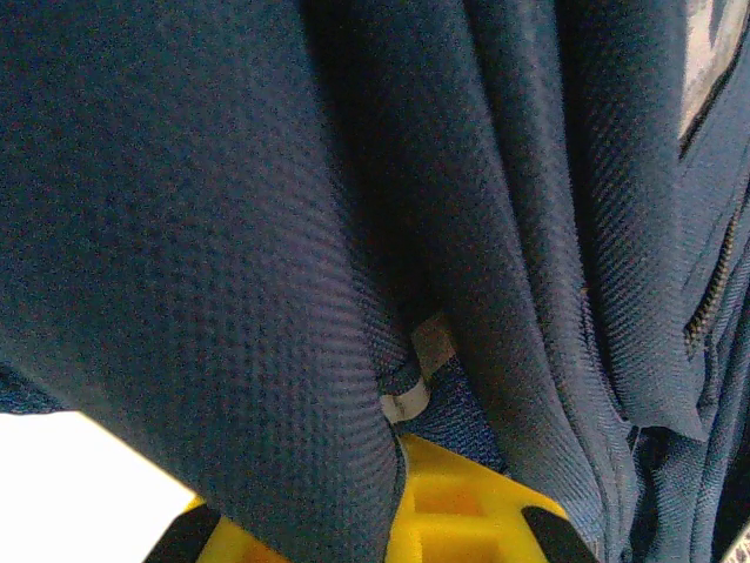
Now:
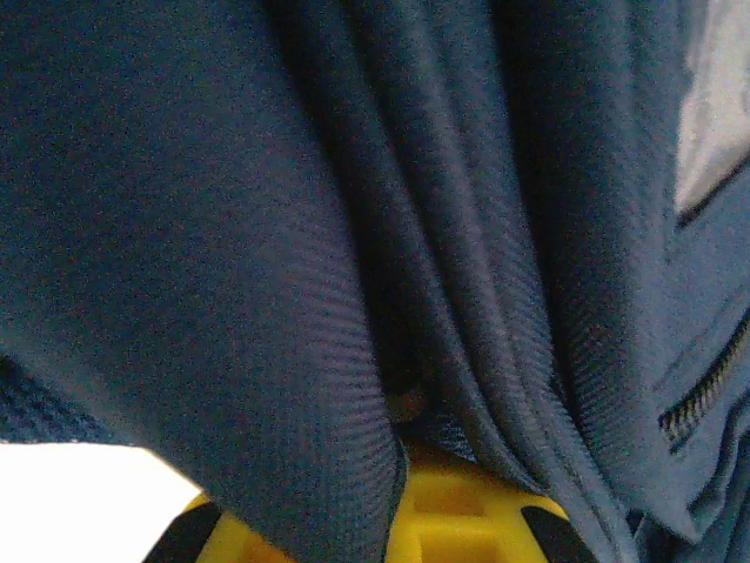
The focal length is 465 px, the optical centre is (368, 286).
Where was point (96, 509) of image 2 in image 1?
[87, 450]
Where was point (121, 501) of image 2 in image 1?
[113, 443]
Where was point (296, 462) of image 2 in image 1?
on the gripper
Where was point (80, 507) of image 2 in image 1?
[71, 446]
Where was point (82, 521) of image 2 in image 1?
[72, 462]
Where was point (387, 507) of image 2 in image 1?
on the gripper
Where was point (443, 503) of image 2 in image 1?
on the gripper
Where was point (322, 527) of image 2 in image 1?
on the gripper
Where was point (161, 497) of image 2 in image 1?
hidden
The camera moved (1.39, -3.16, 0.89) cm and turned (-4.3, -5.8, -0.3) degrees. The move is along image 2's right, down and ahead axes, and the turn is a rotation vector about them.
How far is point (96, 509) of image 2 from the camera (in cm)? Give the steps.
Same point in image 1: (87, 450)
Lens distortion: small
Without the rotation = (87, 450) rotated by (4.3, 5.8, 0.3) degrees = (152, 403)
Disparity in y = 403 - 509 = -106 px
Pixels from centre = 403 - 286 = 117 px
Depth = (focal length * move down - pixels from centre * move ahead) / disparity = (465 * (-3.16) - 117 * 0.89) / (-106) = (-1469.4 - 104.13) / (-106) = -1573.53 / (-106) = 14.8 cm
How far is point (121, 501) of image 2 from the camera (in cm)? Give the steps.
Same point in image 1: (113, 443)
Lens distortion: small
Without the rotation = (113, 443) rotated by (4.3, 5.8, 0.3) degrees = (175, 397)
Disparity in y = 397 - 501 = -104 px
Pixels from centre = 397 - 286 = 111 px
Depth = (focal length * move down - pixels from centre * move ahead) / disparity = (465 * (-3.16) - 111 * 0.89) / (-104) = (-1469.4 - 98.79) / (-104) = -1568.19 / (-104) = 15.1 cm
